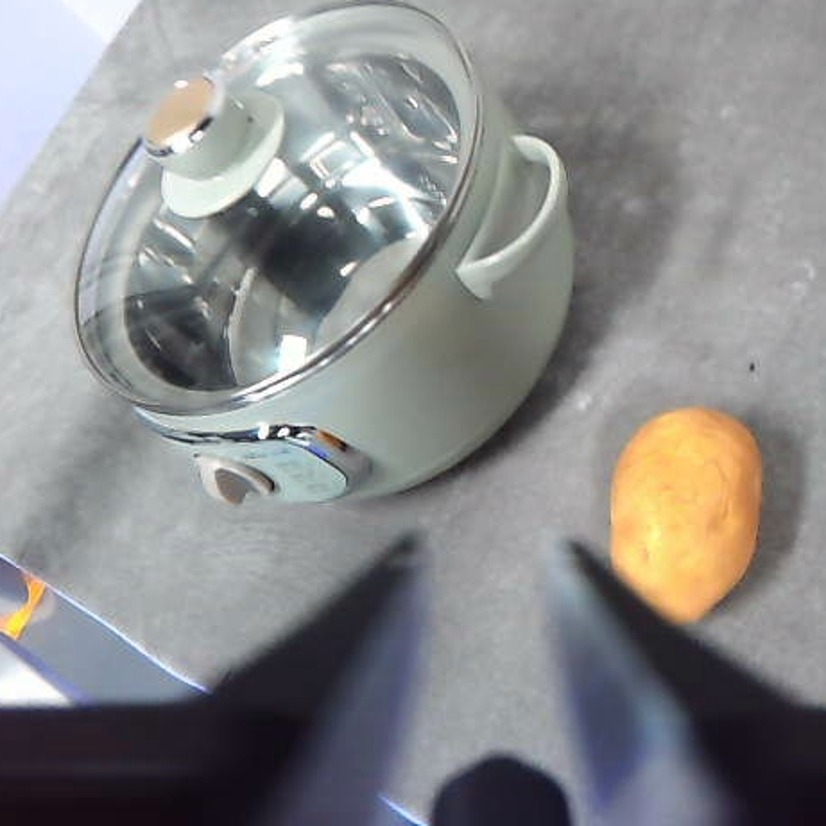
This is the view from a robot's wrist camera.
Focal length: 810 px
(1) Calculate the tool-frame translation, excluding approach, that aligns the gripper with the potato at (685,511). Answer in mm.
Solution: Move 78 mm to the right and 86 mm down.
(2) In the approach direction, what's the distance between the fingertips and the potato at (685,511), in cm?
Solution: Still 16.4 cm.
